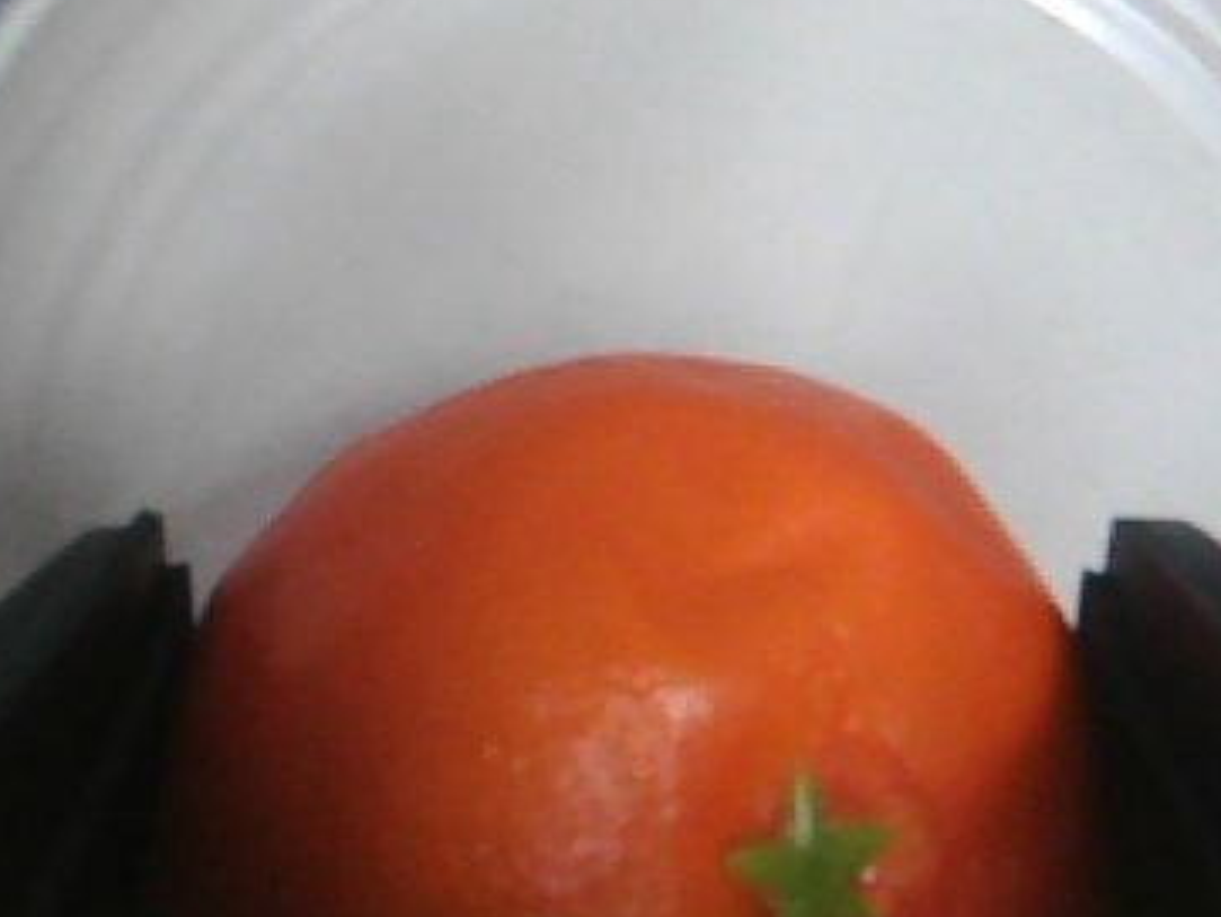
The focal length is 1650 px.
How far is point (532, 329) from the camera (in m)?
0.199
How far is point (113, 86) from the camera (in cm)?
18.0
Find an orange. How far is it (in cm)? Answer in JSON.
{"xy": [634, 749], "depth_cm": 8.8}
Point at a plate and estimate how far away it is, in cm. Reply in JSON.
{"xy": [904, 89], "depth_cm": 22.0}
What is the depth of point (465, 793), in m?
0.089
